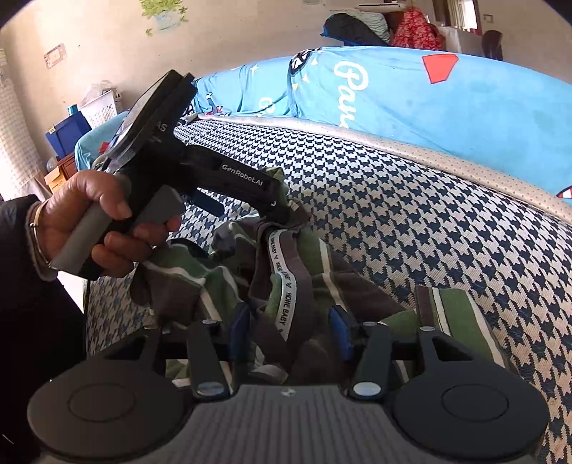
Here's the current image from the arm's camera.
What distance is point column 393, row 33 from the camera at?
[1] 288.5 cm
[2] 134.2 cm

[2] 134.2 cm

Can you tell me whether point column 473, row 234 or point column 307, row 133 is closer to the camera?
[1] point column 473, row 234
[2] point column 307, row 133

[1] point column 473, row 234

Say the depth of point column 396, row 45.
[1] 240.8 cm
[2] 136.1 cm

[2] 136.1 cm

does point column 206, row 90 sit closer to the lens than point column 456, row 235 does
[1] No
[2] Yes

[1] No

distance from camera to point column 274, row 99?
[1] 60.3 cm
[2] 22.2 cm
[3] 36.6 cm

[1] 60.3 cm

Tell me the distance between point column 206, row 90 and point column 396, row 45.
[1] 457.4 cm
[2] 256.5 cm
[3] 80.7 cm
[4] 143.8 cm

[4] 143.8 cm

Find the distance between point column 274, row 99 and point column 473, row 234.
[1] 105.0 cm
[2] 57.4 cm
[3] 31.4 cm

[2] 57.4 cm

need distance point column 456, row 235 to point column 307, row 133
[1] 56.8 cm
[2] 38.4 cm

[2] 38.4 cm

